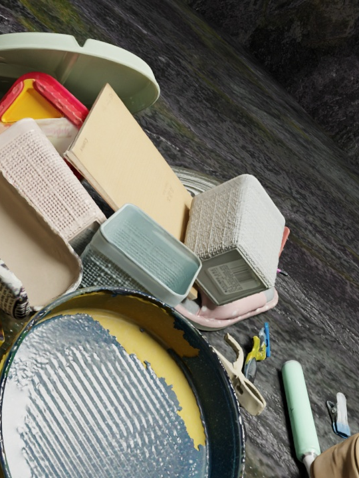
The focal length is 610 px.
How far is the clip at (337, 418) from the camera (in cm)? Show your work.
Edges: (337, 392), (344, 438)
Real span: about 5.8 cm
Span in the image = sqrt((344 - 337)^2 + (438 - 392)^2) = 47 px
Depth = focal length * real span / span in the image = 610 * 5.8 / 47 = 75.3 cm
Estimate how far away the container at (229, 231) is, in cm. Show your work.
Edges: (238, 175), (238, 300)
Real span: about 14.1 cm
Span in the image = 300 - 175 = 125 px
Depth = focal length * real span / span in the image = 610 * 14.1 / 125 = 68.8 cm
